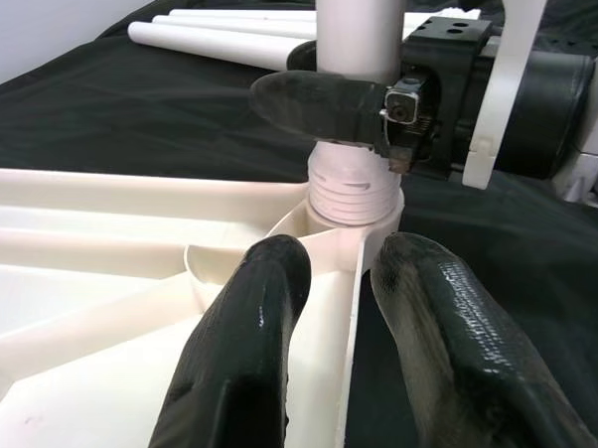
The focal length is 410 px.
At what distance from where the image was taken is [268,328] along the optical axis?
0.212 ft

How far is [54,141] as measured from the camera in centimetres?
37.4

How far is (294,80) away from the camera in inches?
5.92

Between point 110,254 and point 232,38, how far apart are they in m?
0.342

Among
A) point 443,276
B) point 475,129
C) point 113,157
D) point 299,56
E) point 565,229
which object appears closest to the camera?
point 443,276

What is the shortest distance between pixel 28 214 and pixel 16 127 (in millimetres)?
173

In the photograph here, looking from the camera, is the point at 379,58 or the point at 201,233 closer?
the point at 379,58

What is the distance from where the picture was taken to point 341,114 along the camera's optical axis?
14.5cm

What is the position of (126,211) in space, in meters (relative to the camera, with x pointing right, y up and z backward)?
(-0.114, 0.009, -0.269)

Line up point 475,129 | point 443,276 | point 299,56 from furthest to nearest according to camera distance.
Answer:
1. point 299,56
2. point 475,129
3. point 443,276

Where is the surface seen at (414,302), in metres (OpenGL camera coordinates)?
(0.021, -0.014, -0.072)

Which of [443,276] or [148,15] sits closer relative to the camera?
[443,276]

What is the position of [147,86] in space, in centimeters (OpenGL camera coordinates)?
(-16.6, 15.0, -44.5)

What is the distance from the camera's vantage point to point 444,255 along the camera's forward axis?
0.077 m

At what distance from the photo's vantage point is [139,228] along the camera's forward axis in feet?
0.853

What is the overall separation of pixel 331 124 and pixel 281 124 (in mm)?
25

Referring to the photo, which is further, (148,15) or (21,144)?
(148,15)

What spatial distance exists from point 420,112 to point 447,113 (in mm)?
10

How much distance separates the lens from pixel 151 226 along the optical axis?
0.856ft

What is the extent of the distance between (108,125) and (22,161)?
7.9 cm

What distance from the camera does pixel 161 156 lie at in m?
0.340

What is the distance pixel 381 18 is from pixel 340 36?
1.5 centimetres

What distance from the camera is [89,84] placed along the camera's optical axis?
1.521 ft
